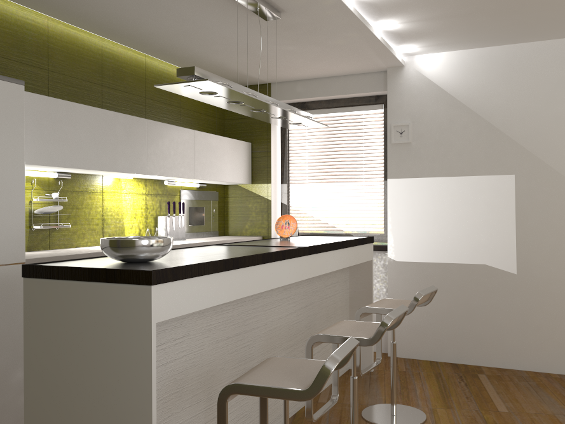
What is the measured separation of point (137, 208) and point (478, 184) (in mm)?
2931

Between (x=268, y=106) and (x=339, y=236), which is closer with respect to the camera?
(x=268, y=106)

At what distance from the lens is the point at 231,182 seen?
559 cm

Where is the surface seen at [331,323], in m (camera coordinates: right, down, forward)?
(0.38, 0.87, 4.39)

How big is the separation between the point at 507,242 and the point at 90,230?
11.2 feet

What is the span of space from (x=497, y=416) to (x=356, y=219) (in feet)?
8.01

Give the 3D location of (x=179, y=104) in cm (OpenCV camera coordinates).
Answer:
(-97, -101, 532)

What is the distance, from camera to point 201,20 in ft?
12.8

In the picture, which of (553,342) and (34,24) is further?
(553,342)

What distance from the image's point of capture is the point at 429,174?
5.04 m

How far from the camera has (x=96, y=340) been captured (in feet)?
7.13

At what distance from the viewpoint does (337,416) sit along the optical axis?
369cm

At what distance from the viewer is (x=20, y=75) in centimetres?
372

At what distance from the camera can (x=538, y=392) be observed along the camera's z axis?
4.14 meters

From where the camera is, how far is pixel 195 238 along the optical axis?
5.53 metres

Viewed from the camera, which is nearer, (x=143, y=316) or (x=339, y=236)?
(x=143, y=316)

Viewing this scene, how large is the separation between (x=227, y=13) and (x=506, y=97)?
2.51 m

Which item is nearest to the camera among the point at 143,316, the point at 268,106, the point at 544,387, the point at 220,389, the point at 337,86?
the point at 143,316

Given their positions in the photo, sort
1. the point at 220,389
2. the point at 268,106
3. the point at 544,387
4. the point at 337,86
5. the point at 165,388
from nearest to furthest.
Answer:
the point at 165,388, the point at 220,389, the point at 268,106, the point at 544,387, the point at 337,86

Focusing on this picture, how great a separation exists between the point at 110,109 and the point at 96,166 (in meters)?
0.79

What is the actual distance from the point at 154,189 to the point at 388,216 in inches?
84.1

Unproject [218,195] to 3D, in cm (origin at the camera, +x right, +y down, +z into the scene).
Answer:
(-67, -17, 596)

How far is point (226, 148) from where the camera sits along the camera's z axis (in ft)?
17.9
